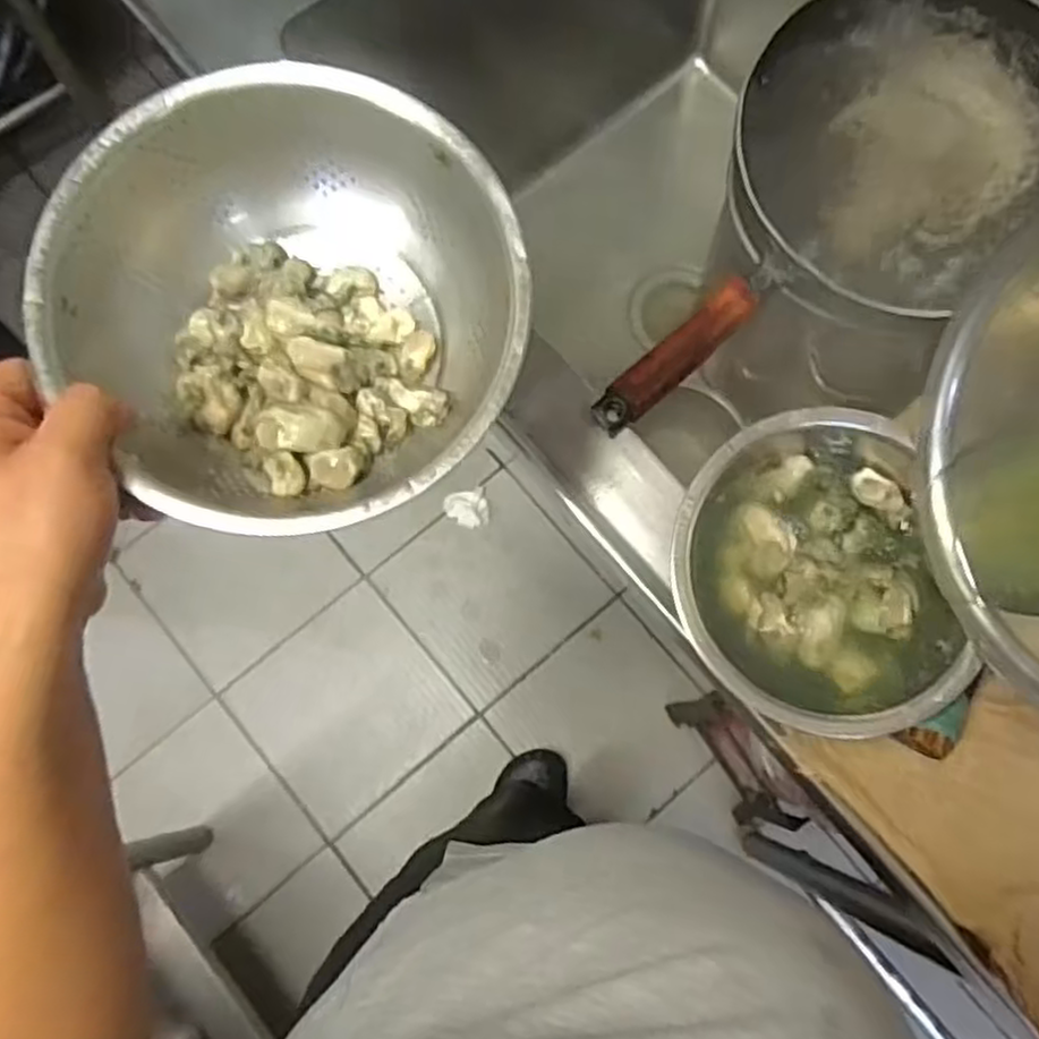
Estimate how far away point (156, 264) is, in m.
0.37
